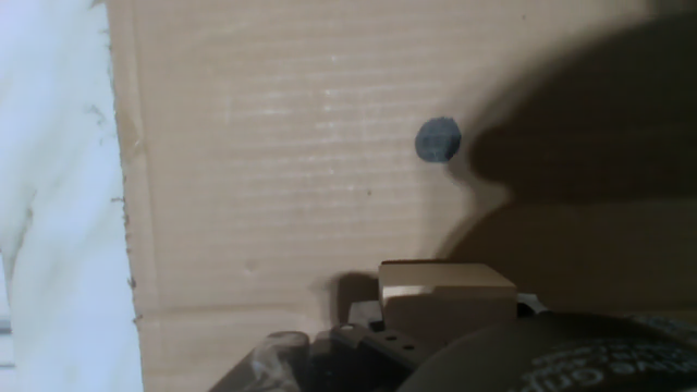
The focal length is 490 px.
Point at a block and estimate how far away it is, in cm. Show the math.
Position in the image: (445, 294)
Edge pixels: (380, 302), (516, 302)
Apparent size = 516 - 380 = 136 px
Physical size ~ 4.5 cm
Depth = focal length * physical size / apparent size = 490 * 4.5 / 136 = 16.2 cm
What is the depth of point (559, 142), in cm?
23.3
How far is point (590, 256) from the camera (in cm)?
23.7
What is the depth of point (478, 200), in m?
0.238
